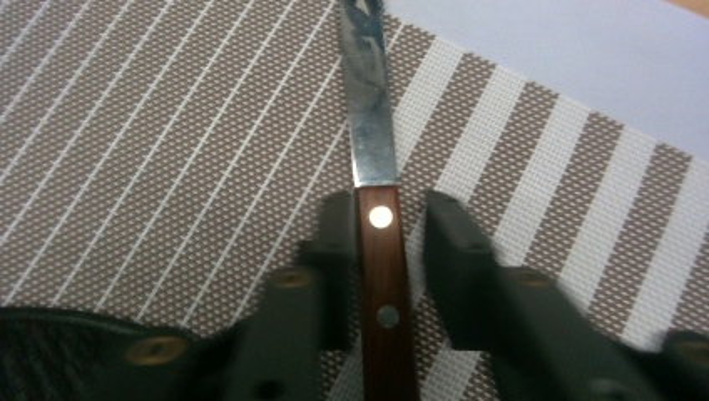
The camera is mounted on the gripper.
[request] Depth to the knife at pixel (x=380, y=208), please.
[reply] 88 millimetres
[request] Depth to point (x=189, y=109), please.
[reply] 119 millimetres
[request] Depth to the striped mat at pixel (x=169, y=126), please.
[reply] 119 millimetres
